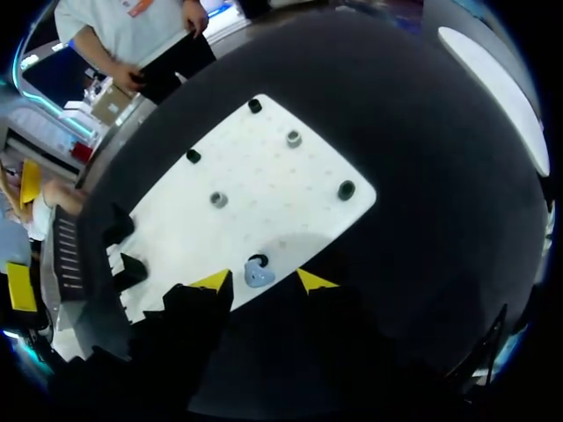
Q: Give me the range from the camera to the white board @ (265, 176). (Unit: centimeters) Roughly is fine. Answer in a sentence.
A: Relative to the camera, the white board @ (265, 176) sits at a depth of 15 centimeters.
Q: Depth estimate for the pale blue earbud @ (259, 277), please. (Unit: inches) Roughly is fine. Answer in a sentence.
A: The camera is separated from the pale blue earbud @ (259, 277) by 4 inches.
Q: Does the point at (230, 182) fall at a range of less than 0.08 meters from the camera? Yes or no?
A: no
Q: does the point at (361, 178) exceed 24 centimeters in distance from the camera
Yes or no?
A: no
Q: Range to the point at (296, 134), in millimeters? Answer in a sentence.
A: The distance from the camera to the point at (296, 134) is 146 millimeters.
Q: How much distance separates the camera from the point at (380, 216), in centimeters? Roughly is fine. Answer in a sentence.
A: The point at (380, 216) is at a depth of 12 centimeters.
